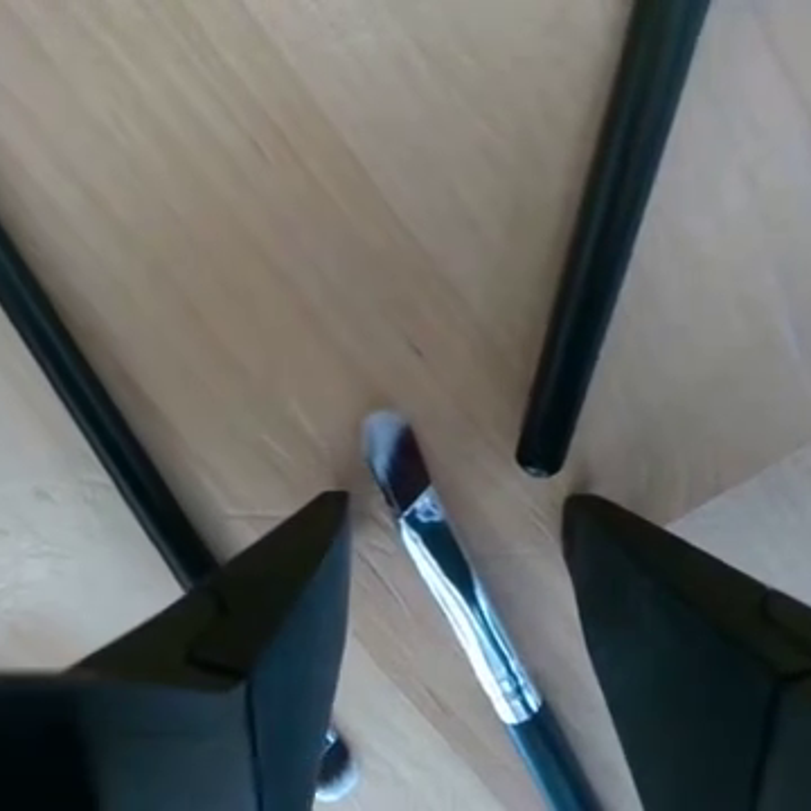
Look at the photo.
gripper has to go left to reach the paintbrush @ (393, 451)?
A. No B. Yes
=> B. Yes
